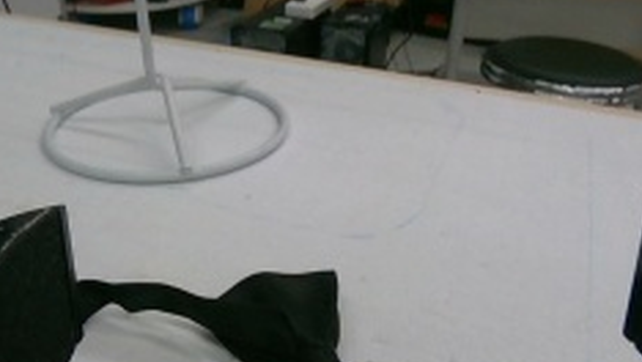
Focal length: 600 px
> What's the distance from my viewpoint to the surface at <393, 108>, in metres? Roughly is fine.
~0.38 metres
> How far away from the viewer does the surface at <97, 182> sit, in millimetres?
~285 millimetres
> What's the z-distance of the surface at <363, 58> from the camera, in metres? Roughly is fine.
~1.84 metres
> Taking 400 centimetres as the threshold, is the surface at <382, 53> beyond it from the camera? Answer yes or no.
No
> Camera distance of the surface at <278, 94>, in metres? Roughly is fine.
~0.39 metres
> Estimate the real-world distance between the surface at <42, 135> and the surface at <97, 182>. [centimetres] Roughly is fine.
~6 centimetres
